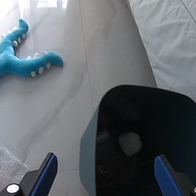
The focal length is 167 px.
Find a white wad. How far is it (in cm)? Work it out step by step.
Position in the image: (130, 144)
Edge pixels: (126, 132), (134, 155)
Span in pixels = √((134 - 126)² + (155 - 132)²) = 24 px
Real span ≈ 7.4 cm
Distance = focal length · real span / span in pixels = 167 · 7.4 / 24 = 51.5 cm
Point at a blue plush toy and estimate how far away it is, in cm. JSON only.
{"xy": [12, 64], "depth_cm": 46.5}
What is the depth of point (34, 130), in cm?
47.0
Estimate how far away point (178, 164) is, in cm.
35.3
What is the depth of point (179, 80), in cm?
33.7
